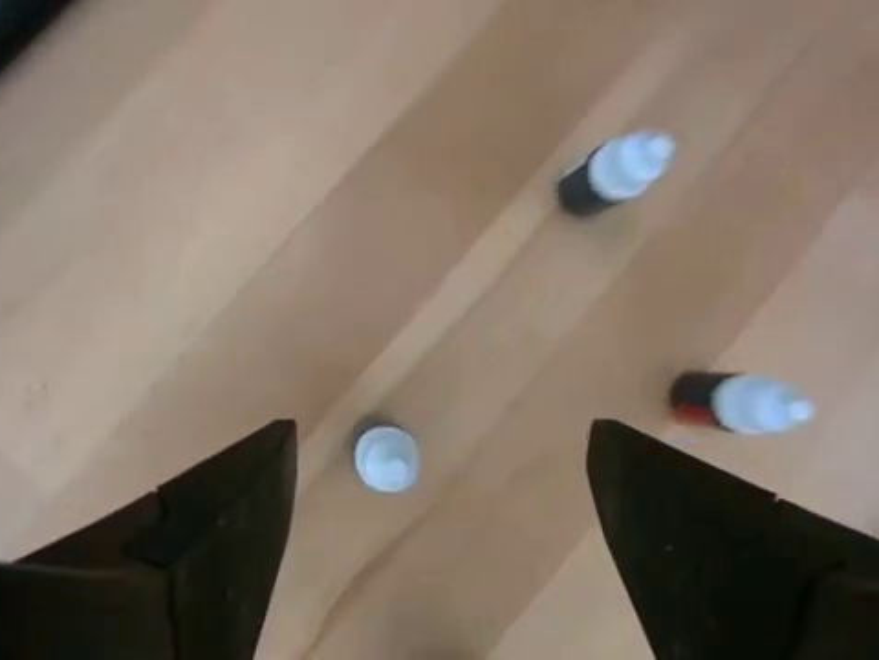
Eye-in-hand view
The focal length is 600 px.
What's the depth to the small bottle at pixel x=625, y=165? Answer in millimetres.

The camera is 179 mm from the small bottle at pixel x=625, y=165.

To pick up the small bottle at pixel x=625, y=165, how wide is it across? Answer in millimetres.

My estimate is 19 mm.

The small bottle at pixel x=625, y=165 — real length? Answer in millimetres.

It's 40 mm long.

